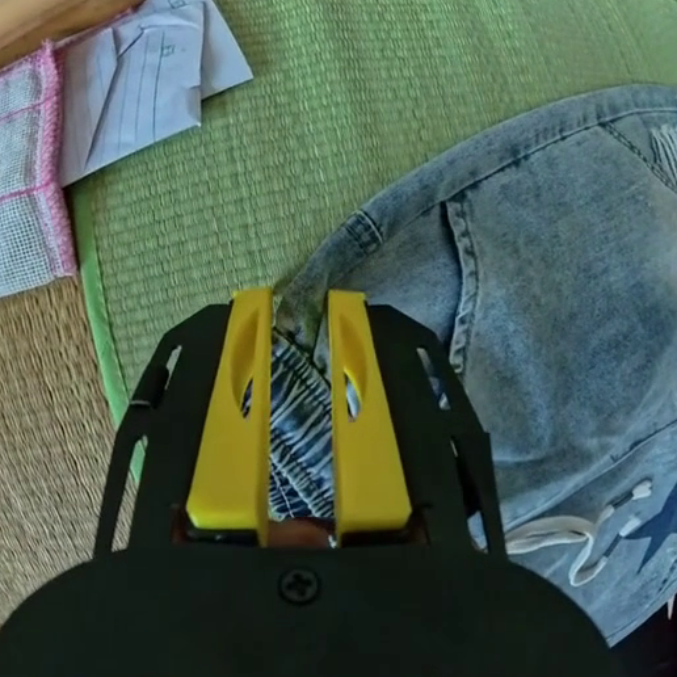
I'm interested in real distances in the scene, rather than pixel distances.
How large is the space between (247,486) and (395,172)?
18.6 cm

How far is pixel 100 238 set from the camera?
0.562ft

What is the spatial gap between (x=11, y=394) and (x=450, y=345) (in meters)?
0.269

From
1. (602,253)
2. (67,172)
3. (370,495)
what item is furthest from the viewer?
(602,253)

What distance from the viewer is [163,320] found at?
7.24 inches

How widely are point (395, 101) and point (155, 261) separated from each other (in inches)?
6.64

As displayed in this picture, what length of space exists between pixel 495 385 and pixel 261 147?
0.618 feet

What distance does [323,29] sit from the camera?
0.578 ft

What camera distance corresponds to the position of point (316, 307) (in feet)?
0.607

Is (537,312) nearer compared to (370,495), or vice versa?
(370,495)

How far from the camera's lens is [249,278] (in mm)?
190

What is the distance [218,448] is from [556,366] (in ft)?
0.709

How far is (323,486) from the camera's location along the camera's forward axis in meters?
0.193

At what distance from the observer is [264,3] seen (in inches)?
6.56

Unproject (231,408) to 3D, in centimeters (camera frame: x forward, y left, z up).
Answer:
(8.0, 2.4, -1.6)

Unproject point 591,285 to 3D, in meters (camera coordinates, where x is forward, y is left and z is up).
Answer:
(0.217, -0.172, 0.032)

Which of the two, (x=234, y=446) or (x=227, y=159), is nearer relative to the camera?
(x=234, y=446)

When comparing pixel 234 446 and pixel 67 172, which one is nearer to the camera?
pixel 234 446

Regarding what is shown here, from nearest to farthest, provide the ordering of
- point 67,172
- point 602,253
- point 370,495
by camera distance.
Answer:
point 370,495 → point 67,172 → point 602,253

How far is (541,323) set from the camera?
211 millimetres

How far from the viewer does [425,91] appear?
19.4 centimetres

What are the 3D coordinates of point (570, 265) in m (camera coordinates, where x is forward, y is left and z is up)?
(0.214, -0.153, 0.044)

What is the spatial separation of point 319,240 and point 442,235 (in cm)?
6.8
